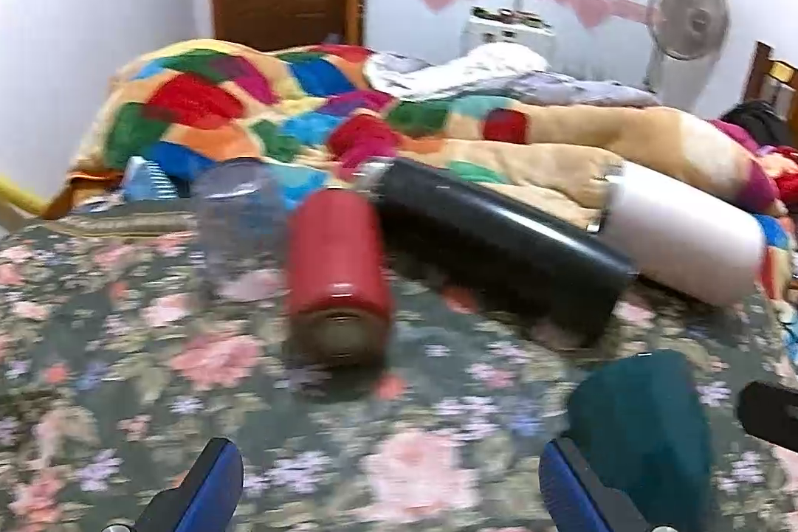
Comparing how far the black flask near (501, 249) and the teal cup near (641, 434) are from the camera, the nearer is the teal cup.
Comparing how far the patchwork blanket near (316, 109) and the red cup near (338, 279) are from the camera, the nearer is the red cup.
From the lens, the white flask near (678, 235) is about 11.1 inches away.
The real width of the red cup near (338, 279) is roughly 2.2 inches.
The Euclidean distance from the patchwork blanket to the teal cup near (641, 434) measures 32.8 inches.
